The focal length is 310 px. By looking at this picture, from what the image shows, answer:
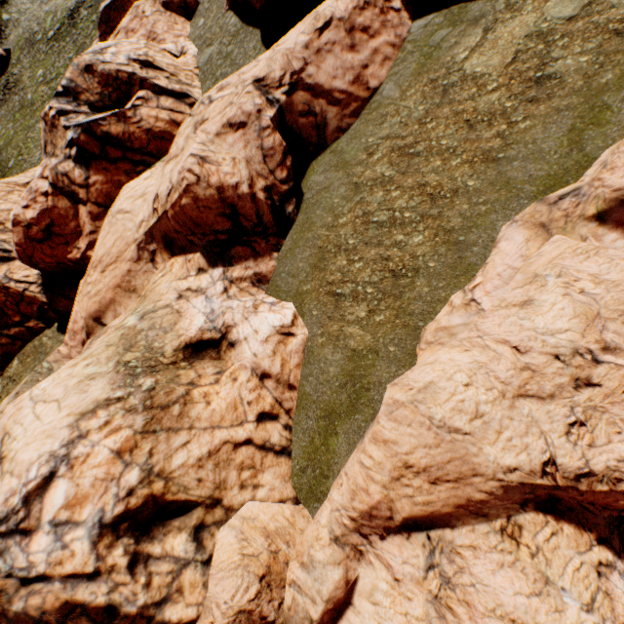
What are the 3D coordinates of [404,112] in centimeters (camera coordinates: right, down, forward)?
(370, -801, 1253)

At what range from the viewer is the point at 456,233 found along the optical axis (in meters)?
9.96

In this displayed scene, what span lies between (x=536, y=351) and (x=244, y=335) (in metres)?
8.73

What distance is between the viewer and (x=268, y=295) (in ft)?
41.4

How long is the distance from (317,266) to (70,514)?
395 inches

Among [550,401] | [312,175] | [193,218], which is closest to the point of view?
[550,401]

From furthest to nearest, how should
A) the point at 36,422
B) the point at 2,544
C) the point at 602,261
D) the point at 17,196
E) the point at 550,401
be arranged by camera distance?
the point at 17,196 > the point at 36,422 > the point at 2,544 > the point at 602,261 > the point at 550,401

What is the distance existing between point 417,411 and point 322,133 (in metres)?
12.5

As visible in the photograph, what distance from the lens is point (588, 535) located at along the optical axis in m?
5.64

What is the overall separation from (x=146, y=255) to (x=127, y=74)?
13.8 meters

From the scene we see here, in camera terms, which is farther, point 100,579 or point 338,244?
point 338,244

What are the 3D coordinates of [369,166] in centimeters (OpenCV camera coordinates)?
(229, -584, 1250)

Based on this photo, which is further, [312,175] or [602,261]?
[312,175]

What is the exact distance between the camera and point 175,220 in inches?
521

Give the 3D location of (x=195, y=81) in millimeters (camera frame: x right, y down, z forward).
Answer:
(-8373, -16571, 22422)

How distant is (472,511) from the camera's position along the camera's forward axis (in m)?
6.42

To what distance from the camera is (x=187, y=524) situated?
332 inches

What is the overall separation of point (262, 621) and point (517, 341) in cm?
865

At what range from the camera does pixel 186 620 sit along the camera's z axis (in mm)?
7457

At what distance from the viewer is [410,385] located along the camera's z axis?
7305 millimetres

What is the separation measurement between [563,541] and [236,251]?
1261 centimetres

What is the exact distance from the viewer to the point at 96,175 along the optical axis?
1889 cm

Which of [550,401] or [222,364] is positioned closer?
[550,401]
